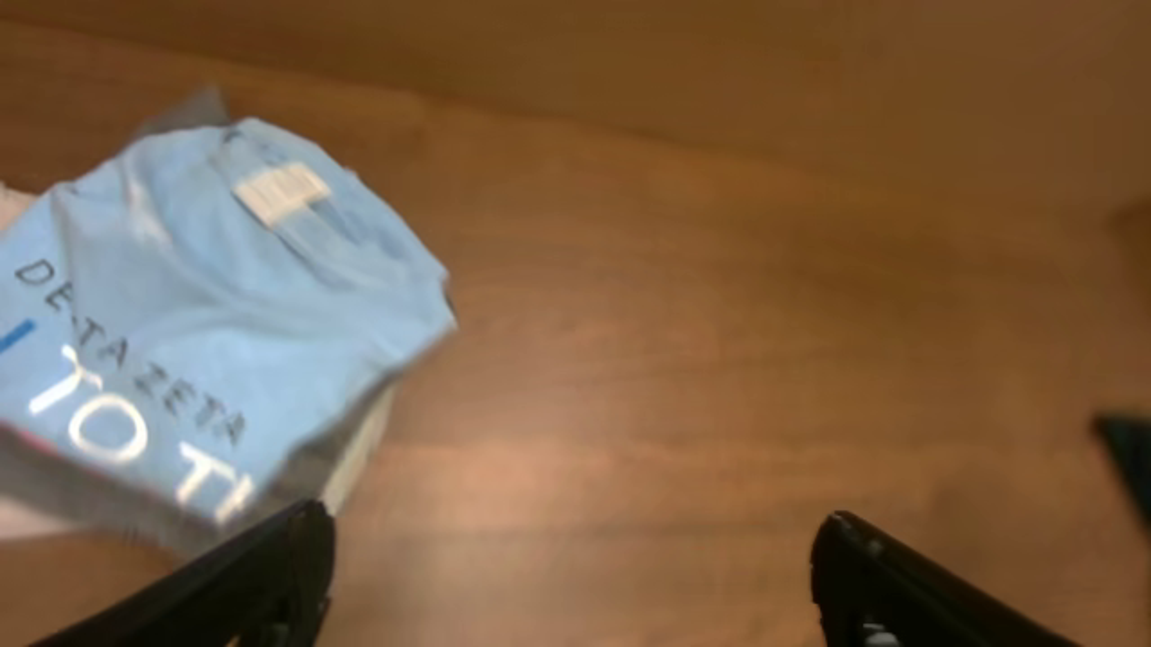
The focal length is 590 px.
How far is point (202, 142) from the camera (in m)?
0.345
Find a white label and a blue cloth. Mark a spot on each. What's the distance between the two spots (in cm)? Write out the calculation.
White label: at (277, 191), depth ≈ 33.1 cm
Blue cloth: at (205, 322), depth ≈ 30.9 cm
Difference in the image plane ≈ 8.0 cm
Depth difference = 33.1 - 30.9 = 2.2 cm
Distance = sqrt(difference in the image plane^2 + depth difference^2) = sqrt(8.0^2 + 2.2^2) = 8.3 cm
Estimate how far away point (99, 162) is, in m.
0.495
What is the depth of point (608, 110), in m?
0.661
